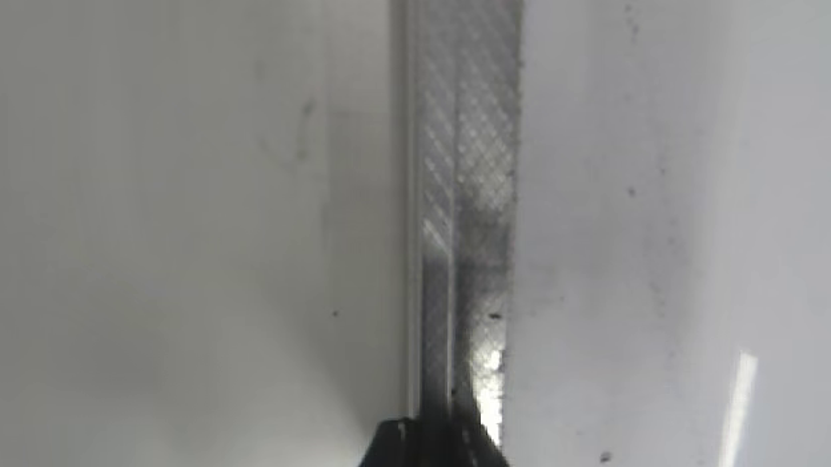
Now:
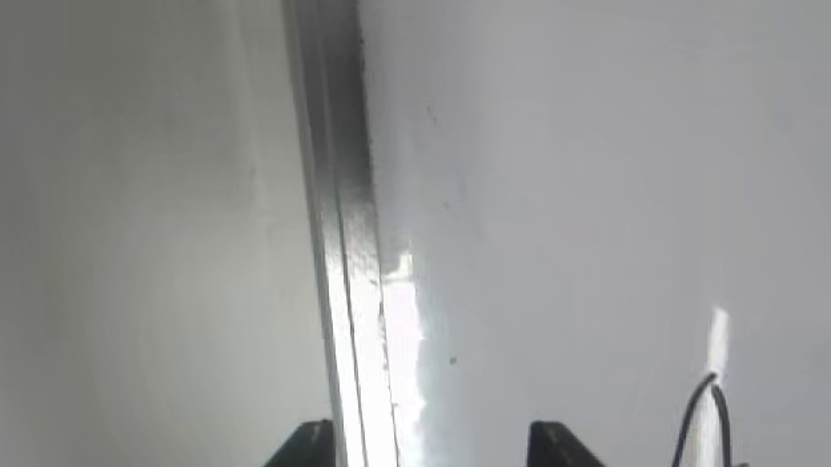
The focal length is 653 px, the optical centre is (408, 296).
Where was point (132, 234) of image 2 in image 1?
[88, 175]
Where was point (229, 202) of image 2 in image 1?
[265, 133]
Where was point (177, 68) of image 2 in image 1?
out of view
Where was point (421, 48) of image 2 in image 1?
out of view
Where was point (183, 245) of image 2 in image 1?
[177, 202]
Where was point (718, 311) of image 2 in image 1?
out of view
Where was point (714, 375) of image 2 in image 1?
out of view
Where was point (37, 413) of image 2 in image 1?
out of view
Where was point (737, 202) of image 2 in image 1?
out of view
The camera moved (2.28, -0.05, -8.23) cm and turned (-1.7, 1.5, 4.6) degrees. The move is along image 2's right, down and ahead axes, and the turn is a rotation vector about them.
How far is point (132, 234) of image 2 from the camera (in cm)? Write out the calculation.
Match in image 1: (88, 175)
Lens distortion: small
Corrected for the turn = (88, 175) rotated by (1.7, -1.5, -4.6) degrees = (55, 180)
Disparity in x = 55 - 132 = -77 px
Pixels from centre = 55 - 408 = -353 px
Depth = (focal length * move right - pixels from centre * move ahead) / disparity = (653 * 2.28 - (-353) * (-8.23)) / (-77) = (1488.84 - 2905.19) / (-77) = -1416.35 / (-77) = 18.4 cm
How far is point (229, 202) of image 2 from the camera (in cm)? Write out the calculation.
Match in image 1: (265, 133)
Lens distortion: small
Corrected for the turn = (265, 133) rotated by (1.7, -1.5, -4.6) degrees = (232, 124)
Disparity in y = 124 - 202 = -78 px
Pixels from centre = 124 - 296 = -172 px
Depth = (focal length * move down - pixels from centre * move ahead) / disparity = (653 * (-0.05) - (-172) * (-8.23)) / (-78) = (-32.65 - 1415.56) / (-78) = -1448.21 / (-78) = 18.6 cm
